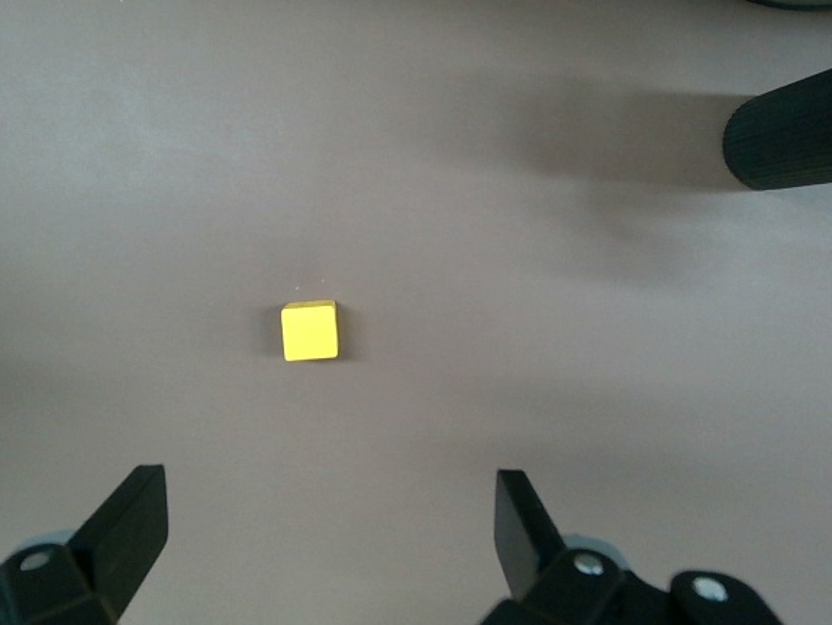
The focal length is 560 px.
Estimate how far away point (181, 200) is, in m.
0.565
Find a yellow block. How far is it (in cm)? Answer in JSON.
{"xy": [309, 321], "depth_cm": 52.6}
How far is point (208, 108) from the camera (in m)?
0.559
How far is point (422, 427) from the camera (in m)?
0.584
